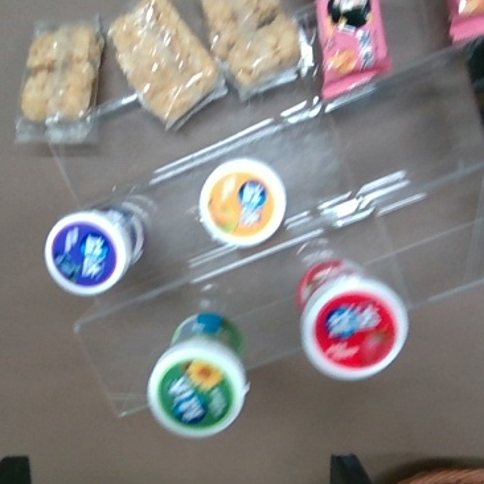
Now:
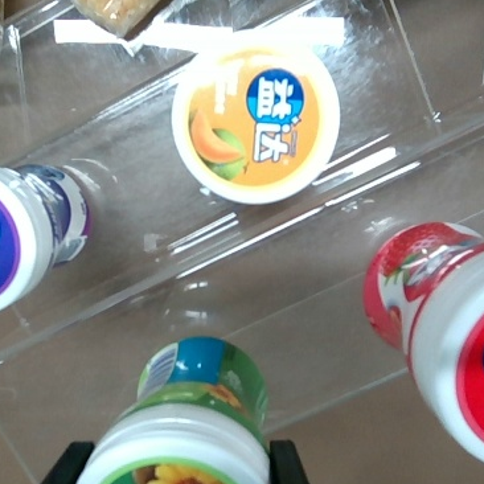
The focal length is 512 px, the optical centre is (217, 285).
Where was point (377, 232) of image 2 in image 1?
[305, 263]
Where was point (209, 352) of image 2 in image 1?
[213, 321]
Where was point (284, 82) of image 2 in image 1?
[258, 186]
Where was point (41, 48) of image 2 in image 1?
[116, 121]
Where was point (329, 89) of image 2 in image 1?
[280, 191]
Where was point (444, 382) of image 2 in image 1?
[309, 332]
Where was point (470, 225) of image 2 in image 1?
[358, 262]
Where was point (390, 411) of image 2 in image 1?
[334, 383]
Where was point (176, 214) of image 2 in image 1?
[196, 237]
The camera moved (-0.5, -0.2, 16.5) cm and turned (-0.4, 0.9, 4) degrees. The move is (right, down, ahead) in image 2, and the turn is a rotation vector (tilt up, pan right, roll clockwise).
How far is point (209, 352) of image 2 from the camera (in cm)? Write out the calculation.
In image 1: (213, 321)
Lens distortion: small
Without the rotation = (213, 321) rotated by (0.4, -0.9, -4) degrees = (207, 318)
Shift in y = 318 - 352 = -34 px
Pixels from centre = 318 - 285 = 33 px
Depth = (focal length * move down - pixels from centre * move ahead) / shift = (512 * (-0.2) - 33 * 16.5) / (-34) = (-102.4 - 544.5) / (-34) = -646.9 / (-34) = 19.0 cm
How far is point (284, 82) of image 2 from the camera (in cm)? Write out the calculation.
In image 1: (258, 186)
Lens distortion: small
Without the rotation = (258, 186) rotated by (0.4, -0.9, -4) degrees = (243, 180)
Shift in y = 180 - 82 = 98 px
Pixels from centre = 180 - 285 = -105 px
Depth = (focal length * move down - pixels from centre * move ahead) / shift = (512 * (-0.2) - (-105) * 16.5) / 98 = (-102.4 - (-1732.5)) / 98 = 1630.1 / 98 = 16.6 cm
